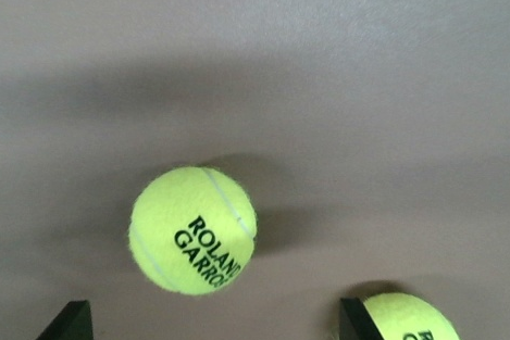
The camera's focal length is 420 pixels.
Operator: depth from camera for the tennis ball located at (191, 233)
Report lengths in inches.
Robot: 8.1 in
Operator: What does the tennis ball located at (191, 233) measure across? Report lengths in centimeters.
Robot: 6.4 cm
